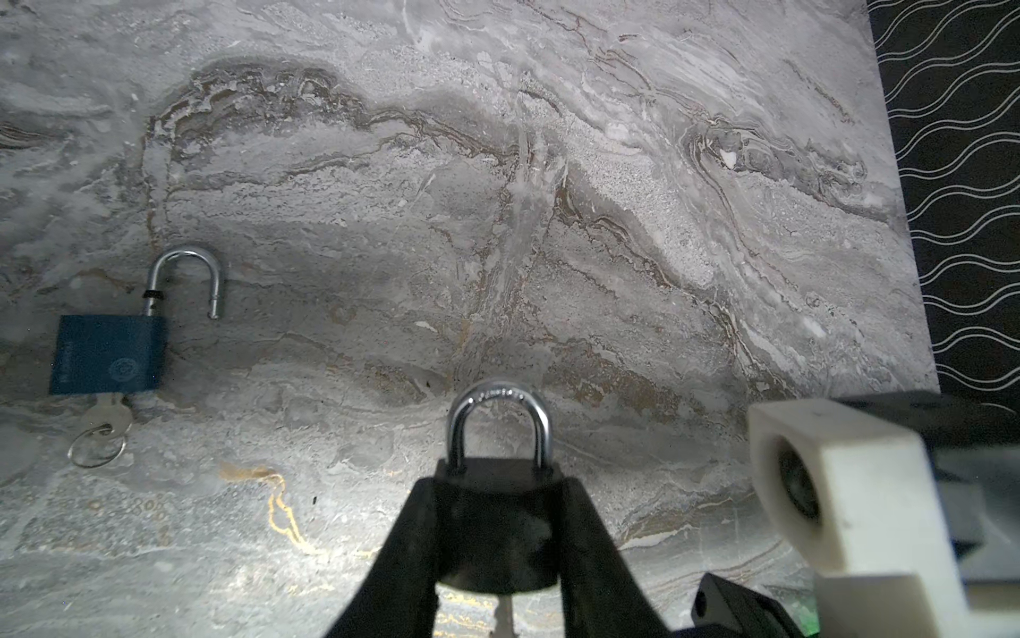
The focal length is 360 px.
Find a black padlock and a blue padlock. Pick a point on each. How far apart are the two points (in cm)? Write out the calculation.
Black padlock: at (497, 497), depth ≈ 8.1 cm
Blue padlock: at (108, 357), depth ≈ 16.9 cm
Gap in the image plane ≈ 18.7 cm
Depth gap = 16.9 − 8.1 = 8.8 cm
Straight-line distance = √(gap in the image plane² + depth gap²) = √(18.7² + 8.8²) = 20.7 cm
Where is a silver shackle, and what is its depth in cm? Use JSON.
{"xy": [473, 395], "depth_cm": 8.5}
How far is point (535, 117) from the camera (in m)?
0.283
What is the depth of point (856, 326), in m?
0.377
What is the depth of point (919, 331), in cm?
41.2
